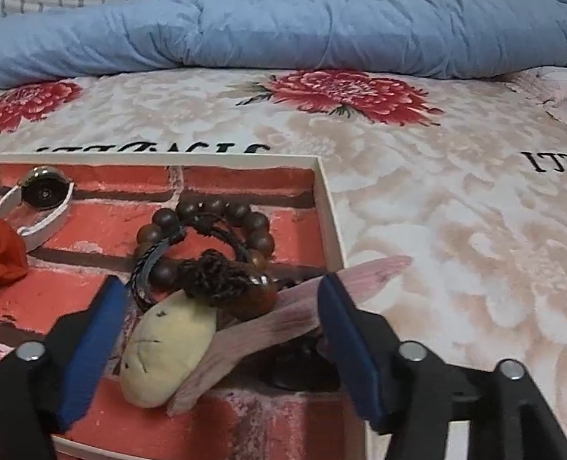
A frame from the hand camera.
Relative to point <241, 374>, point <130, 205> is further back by 11 centimetres.
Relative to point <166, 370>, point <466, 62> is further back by 47 centimetres.
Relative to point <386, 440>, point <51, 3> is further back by 70 centimetres.
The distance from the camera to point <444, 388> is 7 centimetres.
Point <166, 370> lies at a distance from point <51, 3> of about 126 centimetres.
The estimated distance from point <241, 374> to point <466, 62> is 68 centimetres.
